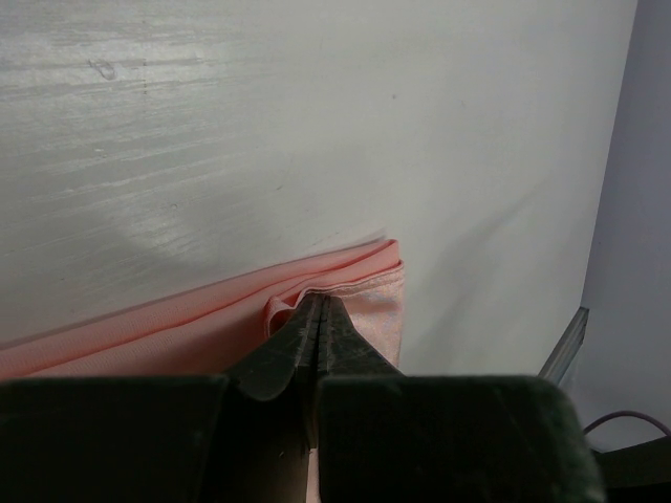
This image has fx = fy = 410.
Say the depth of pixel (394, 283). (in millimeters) The depth is 188 millimeters.
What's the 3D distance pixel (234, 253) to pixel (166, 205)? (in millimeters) Approximately 26 millimeters.
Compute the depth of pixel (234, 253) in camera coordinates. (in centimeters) That's 12.6 centimeters.
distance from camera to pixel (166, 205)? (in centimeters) That's 10.6 centimeters.
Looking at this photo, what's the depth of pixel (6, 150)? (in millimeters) The depth is 80 millimeters.
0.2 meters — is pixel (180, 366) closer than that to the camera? yep
